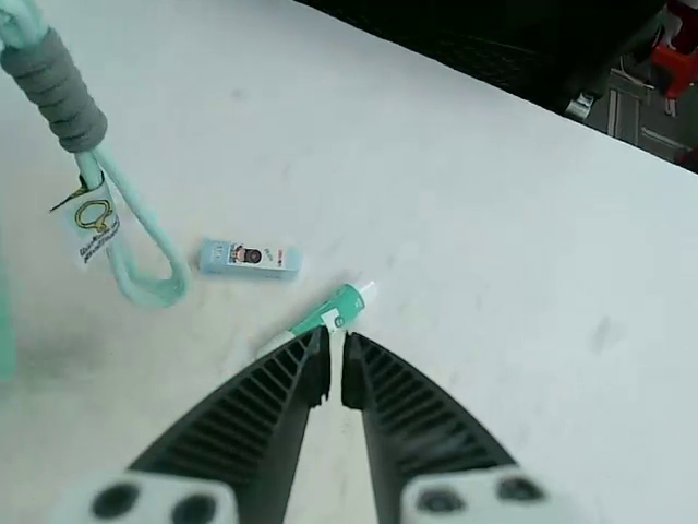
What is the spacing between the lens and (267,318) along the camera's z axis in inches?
12.52

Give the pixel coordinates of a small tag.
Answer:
(92, 218)

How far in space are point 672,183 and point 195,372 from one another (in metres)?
0.45

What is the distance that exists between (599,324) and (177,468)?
363 mm

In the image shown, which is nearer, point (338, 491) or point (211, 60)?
point (338, 491)

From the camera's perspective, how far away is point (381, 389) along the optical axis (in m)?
0.12

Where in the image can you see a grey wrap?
(65, 93)

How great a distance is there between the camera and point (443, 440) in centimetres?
9.4

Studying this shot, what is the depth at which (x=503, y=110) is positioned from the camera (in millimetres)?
458

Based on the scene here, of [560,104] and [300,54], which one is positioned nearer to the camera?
[300,54]

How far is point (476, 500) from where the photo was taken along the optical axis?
7.6cm

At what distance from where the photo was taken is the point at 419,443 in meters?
0.10

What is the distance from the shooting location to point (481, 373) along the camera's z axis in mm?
337

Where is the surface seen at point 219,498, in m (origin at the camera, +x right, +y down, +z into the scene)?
(-0.021, 0.036, 0.076)

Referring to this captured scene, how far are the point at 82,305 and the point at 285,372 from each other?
236mm

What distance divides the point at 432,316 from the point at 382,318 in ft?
0.12

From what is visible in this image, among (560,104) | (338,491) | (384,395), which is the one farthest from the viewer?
(560,104)

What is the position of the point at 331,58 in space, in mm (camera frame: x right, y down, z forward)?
(-25, -181, 438)

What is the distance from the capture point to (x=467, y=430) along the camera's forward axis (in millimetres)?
96
